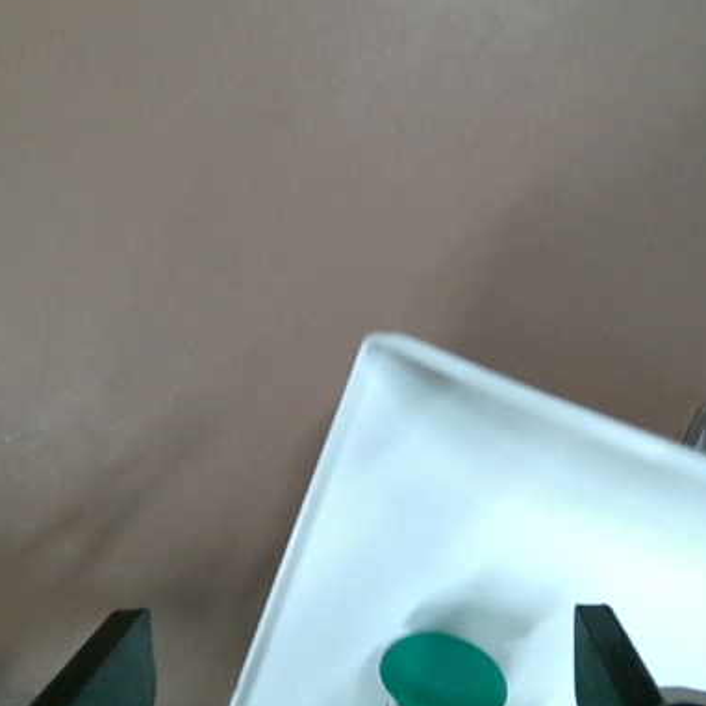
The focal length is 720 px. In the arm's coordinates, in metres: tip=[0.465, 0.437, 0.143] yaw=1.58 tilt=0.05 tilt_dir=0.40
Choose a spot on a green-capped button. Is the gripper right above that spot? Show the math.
Green-capped button: pixel (445, 680)
Going straight down, the gripper lands at: (370, 515)
Offset right in the image ≈ 0.022 m
Offset up in the image ≈ -0.041 m
Image right, in the arm's axes = (cos(yaw), sin(yaw)) = (cos(1.58), sin(1.58)) = (-0.009, 1.000)
Image up, in the arm's axes = (-sin(yaw), cos(yaw)) = (-1.000, -0.009)
Move = offset right * image right + offset up * image up = 0.022 * (-0.009, 1.000) + (-0.041) * (-1.000, -0.009) = (0.041, 0.022) m
New position = tip + move = (0.465, 0.437) + (0.041, 0.022) = (0.506, 0.459) m
Distance to move = sqrt(0.041^2 + 0.022^2) = 0.047 m
Lined up (within 0.02 m)? 0.047 >= 0.02, so no
